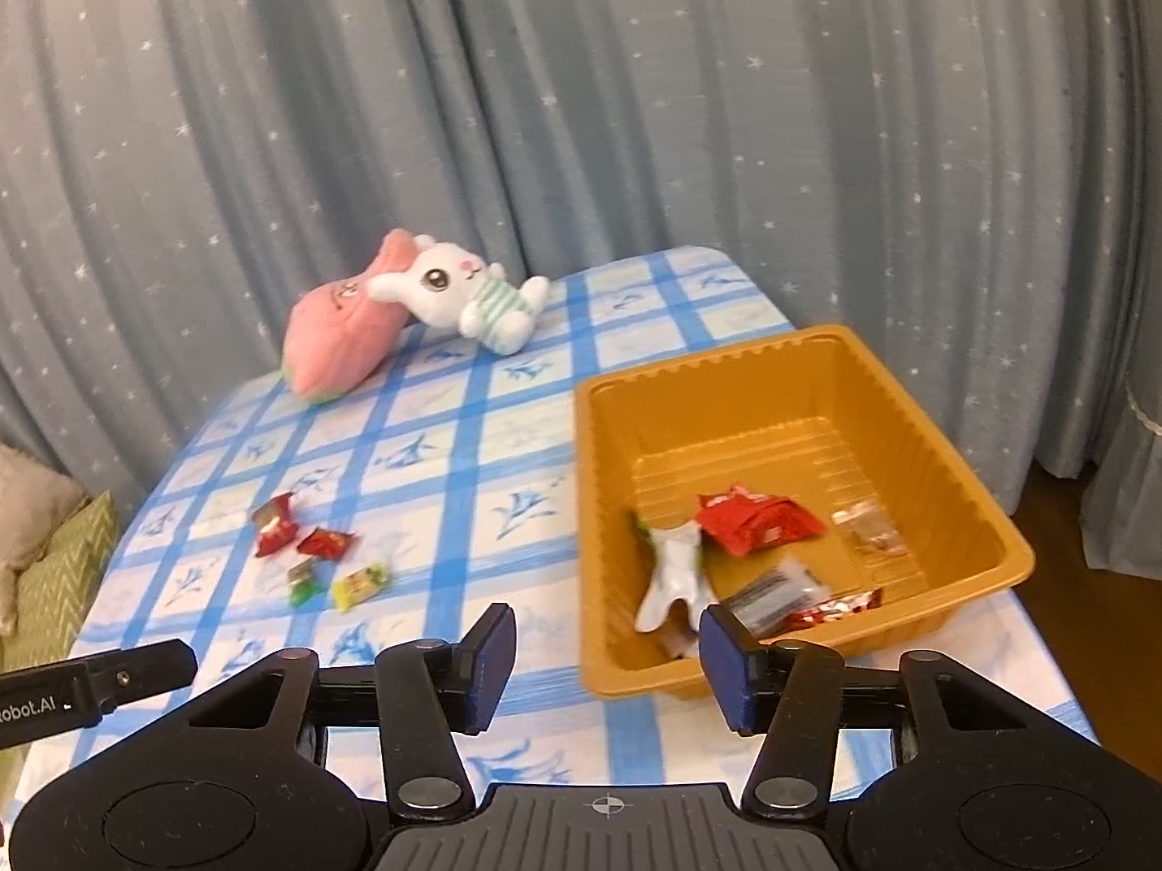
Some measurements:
Is the red packet at <741, 520> or is the pink plush at <340, 333> the farther one from the camera?
Answer:
pink plush
How wide should I open the fingers to get around the red packet at <741, 520> (millimeters)? No need to be exact.
Answer:
34
the white rabbit plush at <448, 289> or the orange tray nearer to camera
Answer:
orange tray
Okay, and how long is the red packet at <741, 520> (millimeters)? No need to be exact.
Answer:
60
